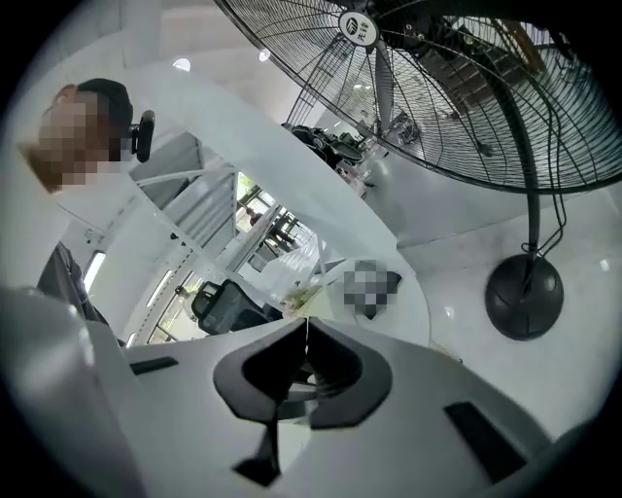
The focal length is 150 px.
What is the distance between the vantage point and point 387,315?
10.30 inches

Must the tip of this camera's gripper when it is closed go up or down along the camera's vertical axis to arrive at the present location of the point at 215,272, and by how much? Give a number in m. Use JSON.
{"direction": "down", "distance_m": 0.822}

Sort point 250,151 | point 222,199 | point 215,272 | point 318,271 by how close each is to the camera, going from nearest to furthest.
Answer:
point 250,151 < point 318,271 < point 222,199 < point 215,272

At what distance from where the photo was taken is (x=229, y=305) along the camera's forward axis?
114.6 centimetres

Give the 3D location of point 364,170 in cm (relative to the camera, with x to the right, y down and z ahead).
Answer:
(115.2, -160.1, 282.9)

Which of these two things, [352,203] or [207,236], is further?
[207,236]

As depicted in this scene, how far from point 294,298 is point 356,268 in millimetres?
241

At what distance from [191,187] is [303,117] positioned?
5958mm

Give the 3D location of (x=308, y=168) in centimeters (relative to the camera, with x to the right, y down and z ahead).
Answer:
(-1.1, -37.0, 65.8)

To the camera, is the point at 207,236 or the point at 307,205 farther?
the point at 207,236

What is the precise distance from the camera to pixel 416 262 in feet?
2.310

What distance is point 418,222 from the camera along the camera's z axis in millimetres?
893

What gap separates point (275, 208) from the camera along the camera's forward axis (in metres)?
0.844

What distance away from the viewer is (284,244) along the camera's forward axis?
4147 millimetres

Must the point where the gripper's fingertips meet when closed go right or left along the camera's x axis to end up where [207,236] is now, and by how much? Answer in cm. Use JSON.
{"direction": "left", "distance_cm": 106.2}

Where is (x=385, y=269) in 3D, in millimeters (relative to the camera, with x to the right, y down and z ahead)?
(181, 59, 331)

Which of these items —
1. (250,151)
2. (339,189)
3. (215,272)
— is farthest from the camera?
(215,272)

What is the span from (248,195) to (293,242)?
2696mm

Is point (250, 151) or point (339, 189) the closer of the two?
point (250, 151)

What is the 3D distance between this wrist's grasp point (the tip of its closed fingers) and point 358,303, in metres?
0.276

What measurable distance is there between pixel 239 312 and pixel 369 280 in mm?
1232

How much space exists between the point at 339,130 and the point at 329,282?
19.979ft

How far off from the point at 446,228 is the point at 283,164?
94.7 centimetres

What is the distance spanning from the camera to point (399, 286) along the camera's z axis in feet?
0.917

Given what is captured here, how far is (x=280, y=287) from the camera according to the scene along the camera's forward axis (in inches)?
45.52

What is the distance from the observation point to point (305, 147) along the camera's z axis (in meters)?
0.672

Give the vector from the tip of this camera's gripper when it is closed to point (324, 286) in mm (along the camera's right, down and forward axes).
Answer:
(53, 91, 398)
